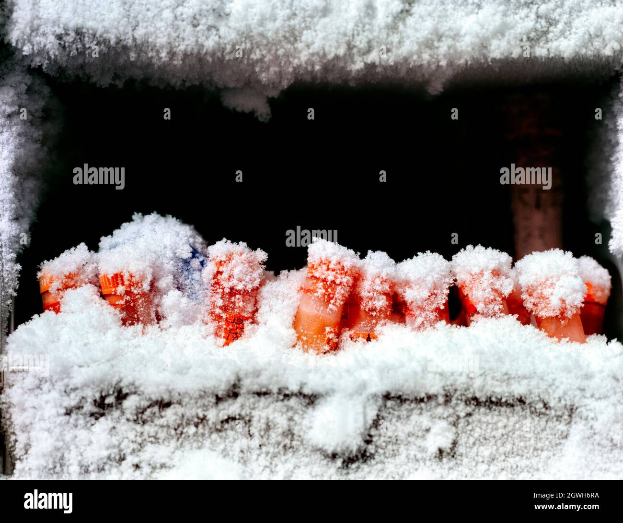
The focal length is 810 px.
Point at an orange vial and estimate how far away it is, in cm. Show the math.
Location: (324, 296)
Endpoints: (313, 350), (334, 243)
Span in the image = sqrt((334 - 313)^2 + (350 - 243)^2) = 109 px
Physical span ≈ 2.8 cm
Depth = focal length * physical span / span in the image = 810 * 2.8 / 109 = 20.8 cm
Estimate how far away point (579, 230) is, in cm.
24.3
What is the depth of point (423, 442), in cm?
19.7
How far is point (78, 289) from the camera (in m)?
0.210
